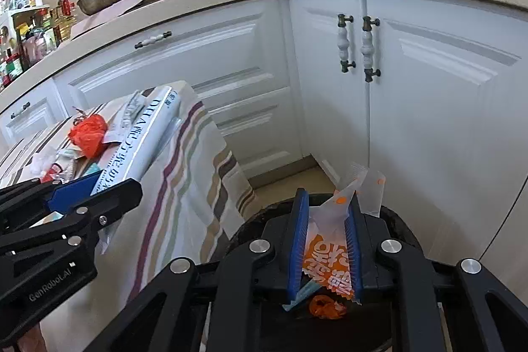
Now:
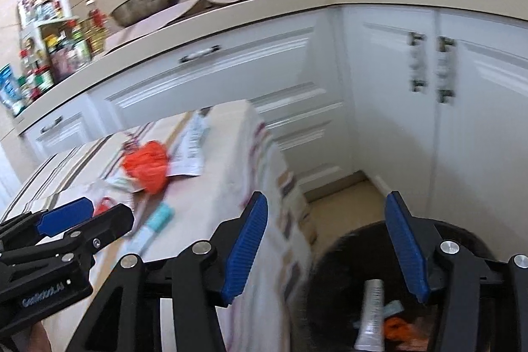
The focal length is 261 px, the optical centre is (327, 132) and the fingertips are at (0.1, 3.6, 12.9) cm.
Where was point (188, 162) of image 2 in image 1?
[120, 131]
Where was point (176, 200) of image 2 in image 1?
[107, 165]
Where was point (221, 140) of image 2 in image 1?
[155, 115]
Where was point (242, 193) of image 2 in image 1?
[166, 162]
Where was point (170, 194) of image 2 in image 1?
[103, 159]
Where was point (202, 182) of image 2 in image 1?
[131, 150]
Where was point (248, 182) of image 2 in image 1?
[174, 153]
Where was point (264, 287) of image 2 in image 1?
[182, 250]
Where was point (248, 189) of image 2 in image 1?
[173, 158]
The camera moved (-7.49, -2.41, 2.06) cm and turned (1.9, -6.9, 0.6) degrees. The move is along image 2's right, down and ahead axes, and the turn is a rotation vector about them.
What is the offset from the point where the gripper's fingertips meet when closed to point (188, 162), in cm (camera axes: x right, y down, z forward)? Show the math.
Match in image 1: (120, 131)
Lens distortion: too large to triangulate
Depth by eye ≈ 26.9 cm
Right of the camera ≈ -16.1 cm
Down from the camera ≈ 3.4 cm
Offset = (right, down, depth) - fingertips = (-16.1, 3.4, 26.9) - (0.1, 3.6, 12.9) = (-16.2, -0.2, 14.0) cm
Between the fingers? no
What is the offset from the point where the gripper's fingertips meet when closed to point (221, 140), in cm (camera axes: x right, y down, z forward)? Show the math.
Match in image 1: (155, 115)
Lens distortion: too large to triangulate
Depth by eye ≈ 33.4 cm
Right of the camera ≈ -14.3 cm
Down from the camera ≈ 1.1 cm
Offset = (right, down, depth) - fingertips = (-14.3, 1.1, 33.4) - (0.1, 3.6, 12.9) = (-14.4, -2.5, 20.5) cm
Between the fingers? no
